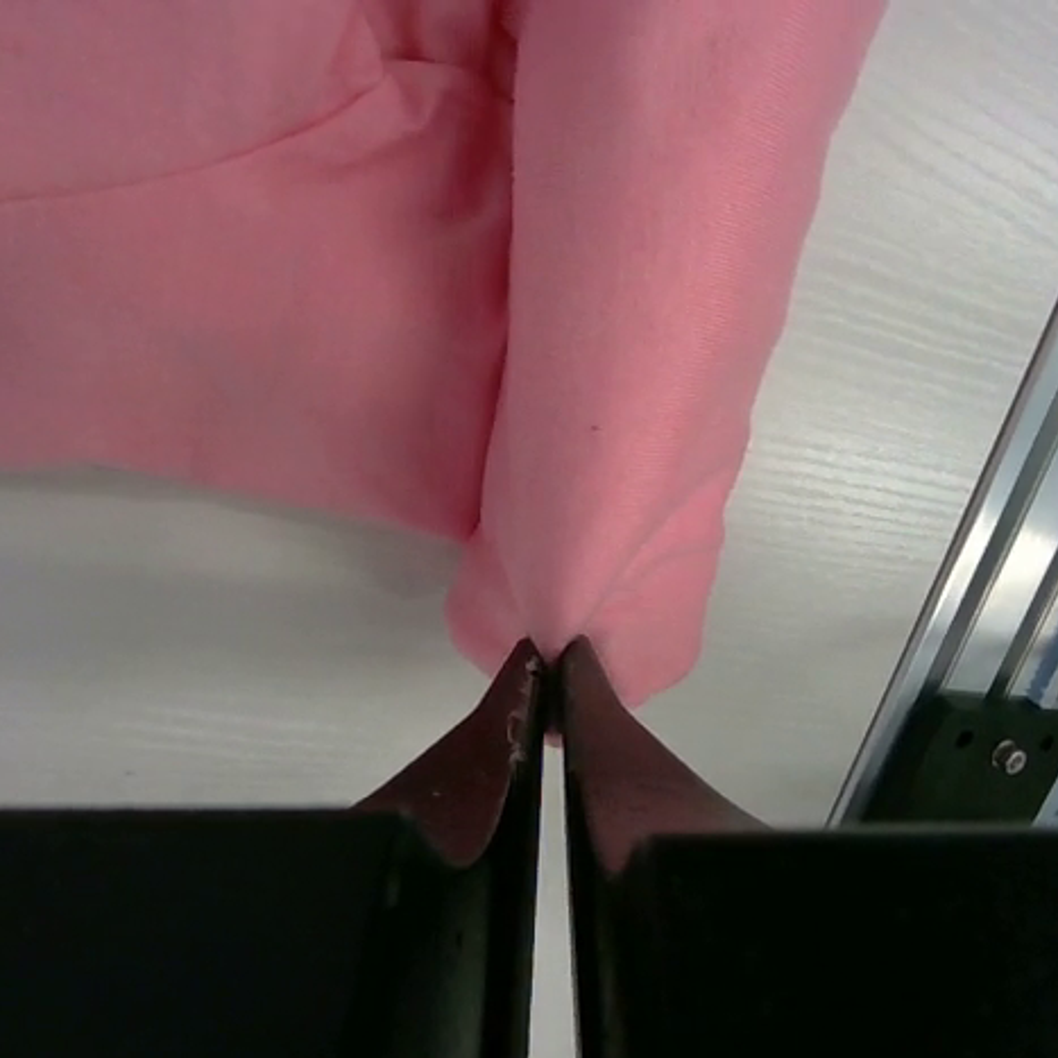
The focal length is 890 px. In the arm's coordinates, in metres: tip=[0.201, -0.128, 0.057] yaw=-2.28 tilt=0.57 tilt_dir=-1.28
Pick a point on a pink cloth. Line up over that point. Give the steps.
Pink cloth: pixel (436, 266)
Where the gripper would land: (485, 565)
Error right in the picture ≈ -0.006 m
Error up in the picture ≈ 0.059 m
Picture right, in the arm's axes = (cos(yaw), sin(yaw)) = (cos(-2.28), sin(-2.28)) = (-0.651, -0.759)
Picture up, in the arm's axes = (-sin(yaw), cos(yaw)) = (0.759, -0.651)
Move = error right × picture right + error up × picture up = -0.006 × (-0.651, -0.759) + 0.059 × (0.759, -0.651) = (0.049, -0.034) m
Goal = tip + move = (0.201, -0.128) + (0.049, -0.034) = (0.250, -0.162) m
Distance to move = √(0.049² + (-0.034)²) = 0.060 m
Lined up before the move (within 0.02 m)? 0.060 ≥ 0.02, so no
